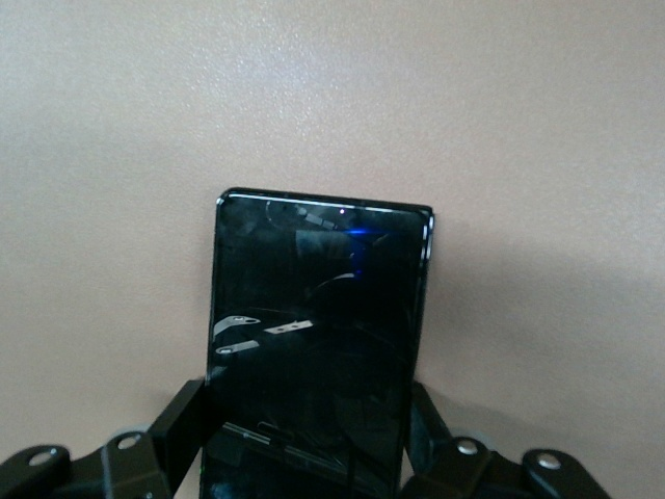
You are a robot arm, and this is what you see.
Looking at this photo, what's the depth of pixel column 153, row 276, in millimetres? 150 mm
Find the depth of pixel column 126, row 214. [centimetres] 14.7 cm
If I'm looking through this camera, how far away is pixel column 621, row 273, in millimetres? 135 mm
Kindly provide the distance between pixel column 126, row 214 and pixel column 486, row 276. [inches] 5.2 in
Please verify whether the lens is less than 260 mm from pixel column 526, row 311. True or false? True
